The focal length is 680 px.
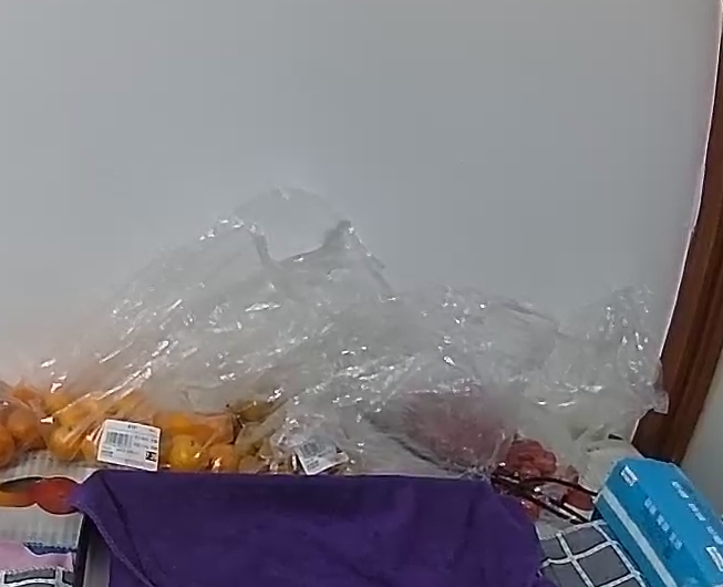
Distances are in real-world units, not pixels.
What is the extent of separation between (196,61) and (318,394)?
0.30 metres

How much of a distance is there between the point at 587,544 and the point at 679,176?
1.441ft

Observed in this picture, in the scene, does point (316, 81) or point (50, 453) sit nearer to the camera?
point (50, 453)

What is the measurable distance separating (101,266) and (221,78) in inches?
7.89

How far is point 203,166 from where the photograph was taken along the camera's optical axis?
0.58m

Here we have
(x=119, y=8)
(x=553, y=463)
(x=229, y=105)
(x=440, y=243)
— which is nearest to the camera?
(x=119, y=8)

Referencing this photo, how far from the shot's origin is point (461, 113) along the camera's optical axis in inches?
25.03

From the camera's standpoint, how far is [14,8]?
0.49 meters

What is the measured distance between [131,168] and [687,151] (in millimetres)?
605

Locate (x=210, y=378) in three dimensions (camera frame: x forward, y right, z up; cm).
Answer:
(56.6, -12.8, -7.2)

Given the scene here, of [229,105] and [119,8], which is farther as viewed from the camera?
[229,105]

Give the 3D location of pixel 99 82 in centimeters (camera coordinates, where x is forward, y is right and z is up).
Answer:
(53.1, -20.8, 18.8)

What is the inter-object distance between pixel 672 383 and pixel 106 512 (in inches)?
26.49

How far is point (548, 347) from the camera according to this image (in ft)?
1.69

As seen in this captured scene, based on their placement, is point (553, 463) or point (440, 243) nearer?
point (553, 463)

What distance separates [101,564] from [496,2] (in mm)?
597

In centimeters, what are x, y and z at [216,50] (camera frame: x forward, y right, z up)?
(55.3, -11.2, 21.3)

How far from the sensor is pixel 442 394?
54.4 centimetres

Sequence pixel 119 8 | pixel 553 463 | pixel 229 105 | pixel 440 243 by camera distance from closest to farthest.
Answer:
pixel 119 8
pixel 229 105
pixel 553 463
pixel 440 243

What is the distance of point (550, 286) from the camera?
72.5cm

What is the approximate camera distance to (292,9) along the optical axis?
1.840ft

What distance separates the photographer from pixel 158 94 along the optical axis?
54.9 cm

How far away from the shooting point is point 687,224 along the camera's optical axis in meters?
0.76
